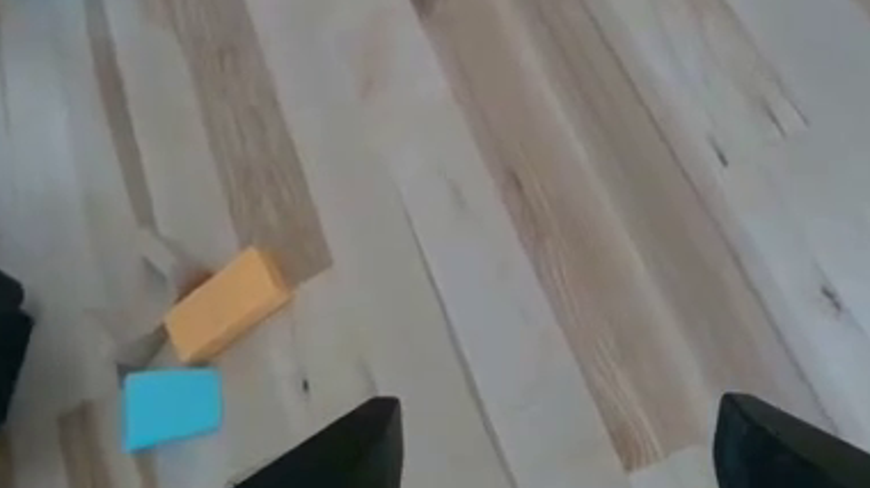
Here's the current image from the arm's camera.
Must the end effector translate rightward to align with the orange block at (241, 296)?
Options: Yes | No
No
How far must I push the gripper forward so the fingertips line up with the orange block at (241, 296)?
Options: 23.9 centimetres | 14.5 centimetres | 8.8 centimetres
23.9 centimetres
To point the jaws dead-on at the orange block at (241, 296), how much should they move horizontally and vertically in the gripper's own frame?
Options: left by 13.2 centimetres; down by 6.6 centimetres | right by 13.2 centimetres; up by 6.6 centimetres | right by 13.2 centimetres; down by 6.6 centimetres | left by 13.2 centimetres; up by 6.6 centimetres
left by 13.2 centimetres; down by 6.6 centimetres
